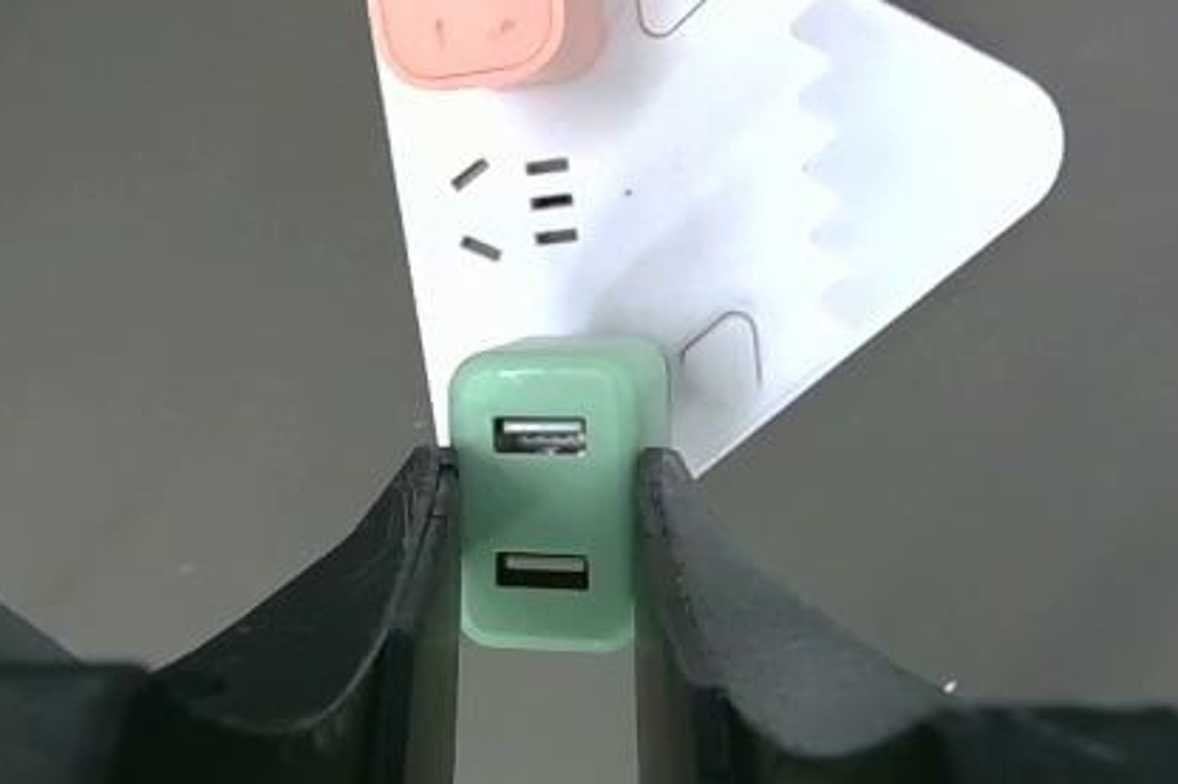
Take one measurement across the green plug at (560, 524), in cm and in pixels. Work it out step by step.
Actual span: about 4.1 cm
Opposite edges: (560, 341), (560, 649)
Apparent span = 649 - 341 = 308 px
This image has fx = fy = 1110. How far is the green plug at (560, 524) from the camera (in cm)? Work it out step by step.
Depth = focal length * actual span / apparent span = 1110 * 4.1 / 308 = 14.8 cm
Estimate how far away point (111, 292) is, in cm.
23.3
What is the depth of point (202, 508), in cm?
24.2
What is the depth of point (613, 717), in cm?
25.4
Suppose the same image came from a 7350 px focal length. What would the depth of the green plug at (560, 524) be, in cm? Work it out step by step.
Depth = focal length * actual span / apparent span = 7350 * 4.1 / 308 = 97.8 cm
